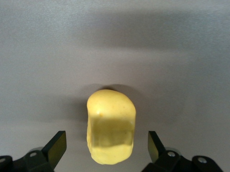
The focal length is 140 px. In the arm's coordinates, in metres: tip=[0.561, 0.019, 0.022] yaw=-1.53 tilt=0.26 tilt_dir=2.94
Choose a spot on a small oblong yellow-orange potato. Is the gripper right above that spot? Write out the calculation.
Small oblong yellow-orange potato: at (111, 125)
Where the gripper would land: (107, 139)
Offset right in the picture: about 0.009 m
Offset up in the picture: about 0.041 m
Picture right, in the arm's axes = (cos(yaw), sin(yaw)) = (cos(-1.53), sin(-1.53)) = (0.041, -0.999)
Picture up, in the arm's axes = (-sin(yaw), cos(yaw)) = (0.999, 0.041)
Move = offset right * picture right + offset up * picture up = 0.009 * (0.041, -0.999) + 0.041 * (0.999, 0.041) = (0.041, -0.007) m
New position = tip + move = (0.561, 0.019) + (0.041, -0.007) = (0.602, 0.012) m
Length of the move = sqrt(0.041^2 + (-0.007)^2) = 0.042 m
Lined up (within 0.02 m)? 0.042 >= 0.02, so no
